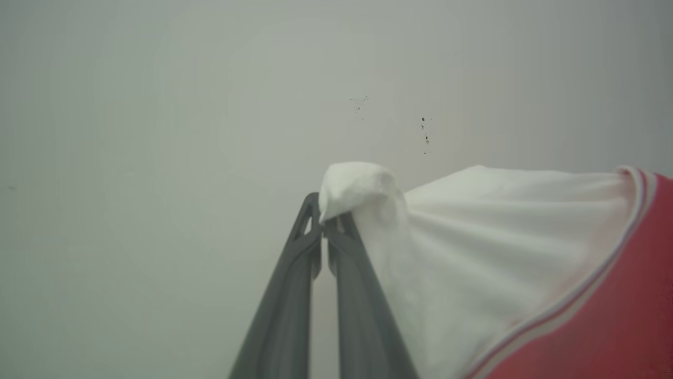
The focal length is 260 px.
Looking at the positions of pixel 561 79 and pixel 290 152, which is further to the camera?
pixel 561 79

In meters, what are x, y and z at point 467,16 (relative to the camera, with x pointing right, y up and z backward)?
(0.235, 0.290, -0.446)

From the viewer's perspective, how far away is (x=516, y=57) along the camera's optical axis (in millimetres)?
451

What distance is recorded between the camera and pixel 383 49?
1.397ft

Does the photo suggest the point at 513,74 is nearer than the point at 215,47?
No

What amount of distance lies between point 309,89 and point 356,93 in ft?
0.248

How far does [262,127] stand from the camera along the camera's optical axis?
0.393 meters

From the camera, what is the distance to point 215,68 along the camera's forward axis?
1.283 feet

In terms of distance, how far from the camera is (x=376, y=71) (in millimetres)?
427

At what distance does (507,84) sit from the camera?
451 mm

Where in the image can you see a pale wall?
[157, 131]

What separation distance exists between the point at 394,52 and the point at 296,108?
0.192 meters

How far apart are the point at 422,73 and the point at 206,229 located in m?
0.439

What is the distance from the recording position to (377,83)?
0.430 meters

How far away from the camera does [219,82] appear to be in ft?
1.280

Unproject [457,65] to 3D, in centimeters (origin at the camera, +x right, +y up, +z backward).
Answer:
(21.5, 20.1, -44.5)

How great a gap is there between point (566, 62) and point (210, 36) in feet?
2.084
